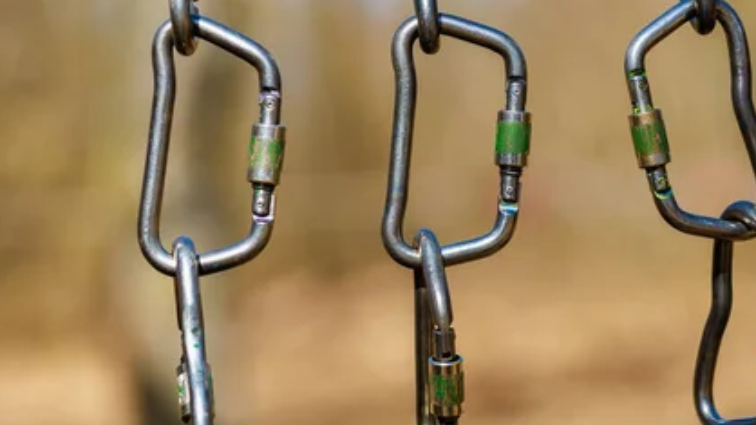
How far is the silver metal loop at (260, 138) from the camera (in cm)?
62.7
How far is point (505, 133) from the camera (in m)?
0.65
